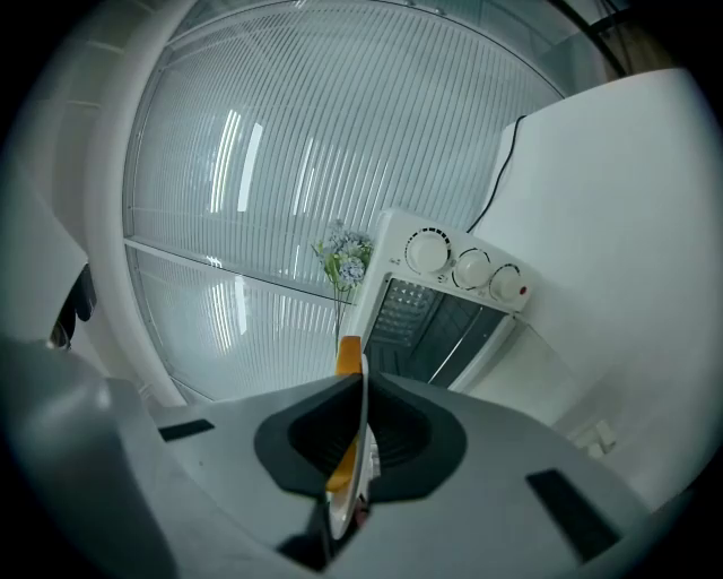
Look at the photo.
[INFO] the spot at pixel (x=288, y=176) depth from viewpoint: 13in.
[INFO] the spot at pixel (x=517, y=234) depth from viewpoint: 9in.
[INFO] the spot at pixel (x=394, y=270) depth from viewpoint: 7in.
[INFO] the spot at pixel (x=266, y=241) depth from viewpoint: 16in.
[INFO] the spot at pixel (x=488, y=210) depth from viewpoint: 13in.
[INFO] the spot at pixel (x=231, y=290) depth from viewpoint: 18in.
